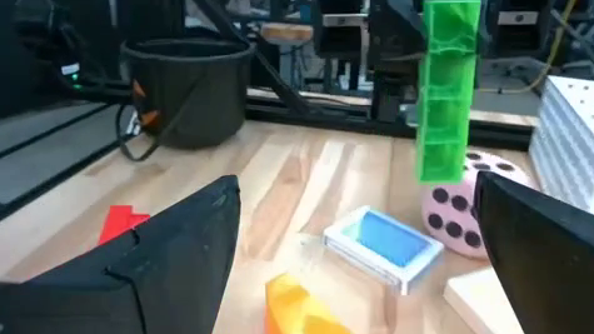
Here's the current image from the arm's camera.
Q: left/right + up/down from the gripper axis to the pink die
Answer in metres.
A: Shift 0.105 meters to the right and 0.163 meters down.
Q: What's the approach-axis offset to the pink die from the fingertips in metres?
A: 0.232 meters in the pointing direction.
